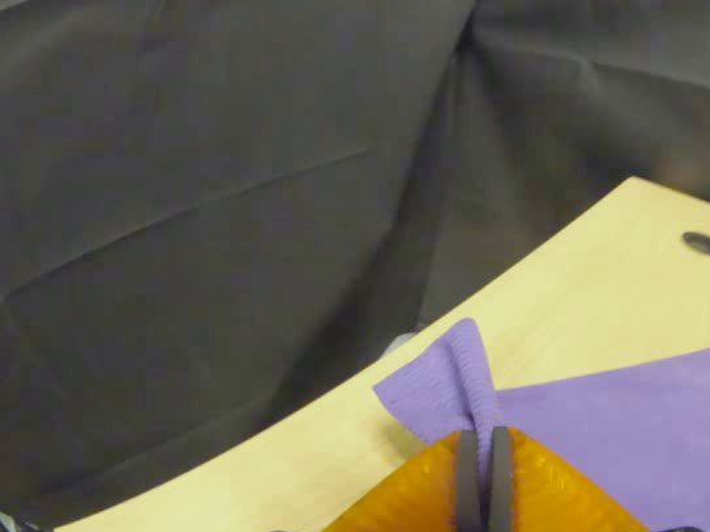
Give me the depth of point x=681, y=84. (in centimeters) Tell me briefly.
Point x=681, y=84 is at a depth of 44.6 cm.
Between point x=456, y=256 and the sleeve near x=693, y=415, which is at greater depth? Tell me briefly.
As for point x=456, y=256 and the sleeve near x=693, y=415, the farther away is point x=456, y=256.
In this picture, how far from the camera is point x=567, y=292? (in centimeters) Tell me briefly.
Seen from the camera, point x=567, y=292 lies at a depth of 32.3 cm.
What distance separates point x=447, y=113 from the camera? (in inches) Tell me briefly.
The depth of point x=447, y=113 is 34.8 in.
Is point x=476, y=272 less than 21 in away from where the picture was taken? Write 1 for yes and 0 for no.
0
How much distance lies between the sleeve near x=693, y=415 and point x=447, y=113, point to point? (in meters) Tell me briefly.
From the sleeve near x=693, y=415 to point x=447, y=113 it is 0.863 m.
